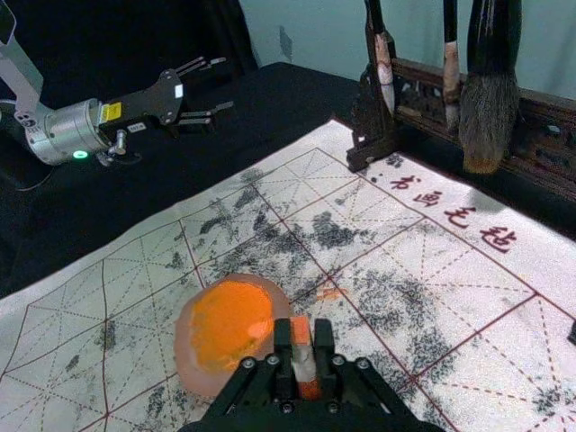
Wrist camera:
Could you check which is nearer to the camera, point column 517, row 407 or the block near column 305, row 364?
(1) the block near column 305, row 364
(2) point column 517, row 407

(1) the block near column 305, row 364

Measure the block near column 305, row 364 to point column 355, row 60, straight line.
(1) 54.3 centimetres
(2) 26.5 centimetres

(1) 54.3 centimetres

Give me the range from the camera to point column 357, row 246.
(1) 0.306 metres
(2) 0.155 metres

(1) 0.306 metres

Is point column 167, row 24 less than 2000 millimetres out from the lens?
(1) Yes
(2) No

(1) Yes

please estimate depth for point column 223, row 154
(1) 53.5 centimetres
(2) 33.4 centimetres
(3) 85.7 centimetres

(1) 53.5 centimetres

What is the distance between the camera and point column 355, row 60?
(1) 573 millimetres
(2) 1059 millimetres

(1) 573 millimetres

